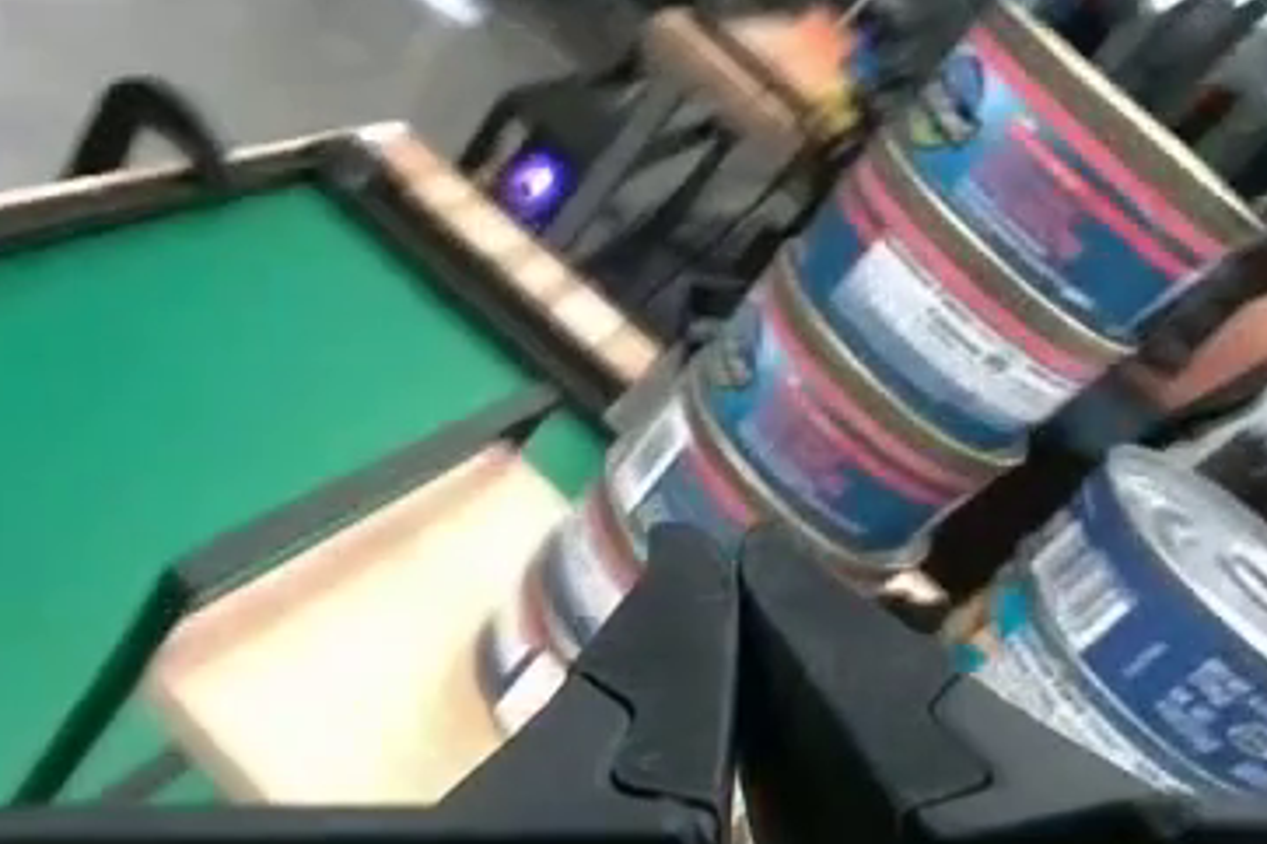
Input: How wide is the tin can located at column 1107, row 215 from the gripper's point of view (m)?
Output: ~0.043 m
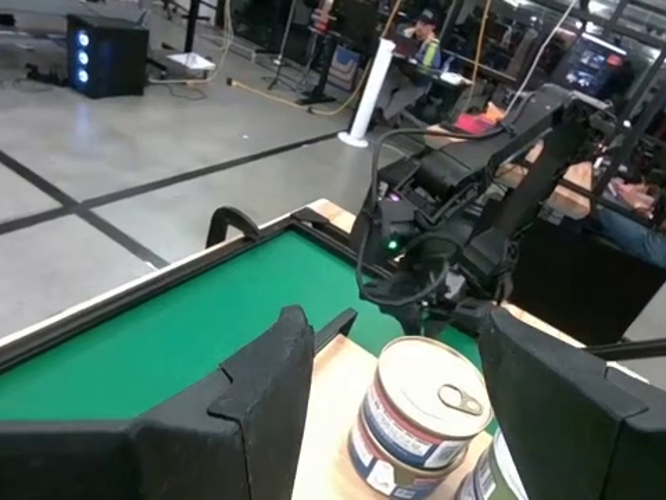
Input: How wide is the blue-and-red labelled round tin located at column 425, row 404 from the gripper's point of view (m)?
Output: ~0.077 m
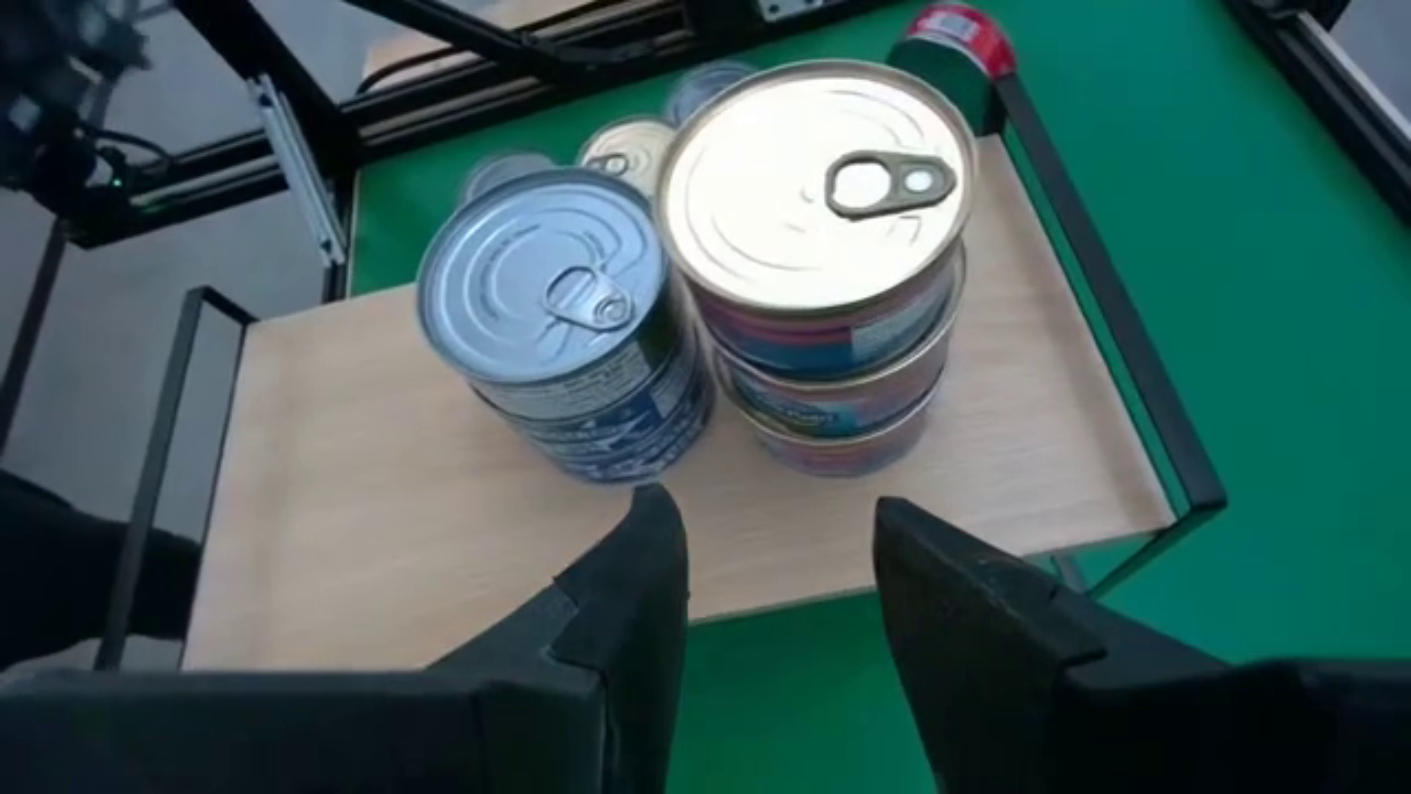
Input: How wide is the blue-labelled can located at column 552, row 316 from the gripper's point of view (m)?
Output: ~0.070 m
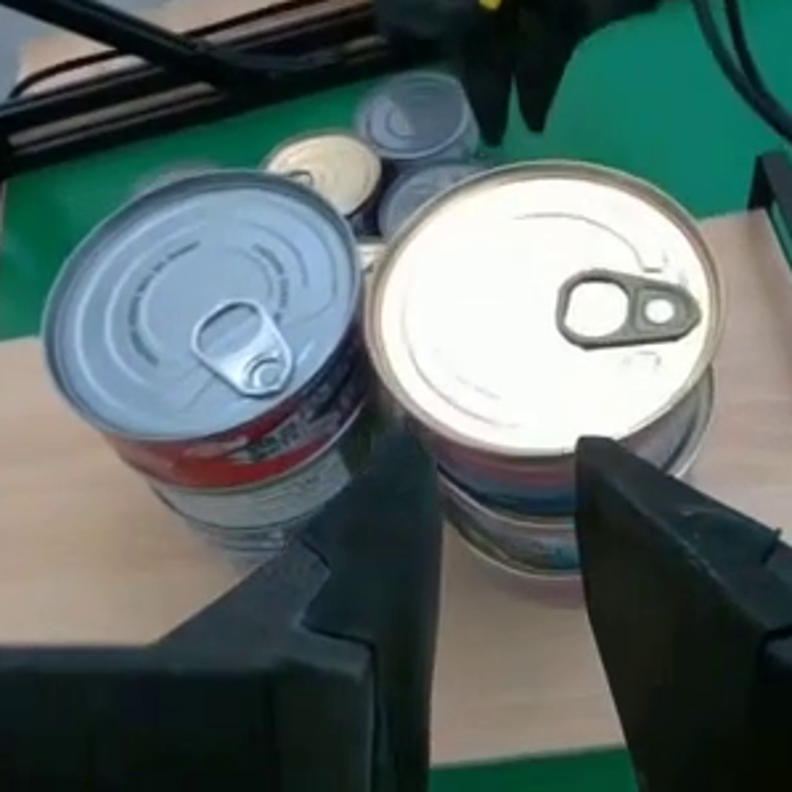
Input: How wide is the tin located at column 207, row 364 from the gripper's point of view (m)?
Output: ~0.082 m
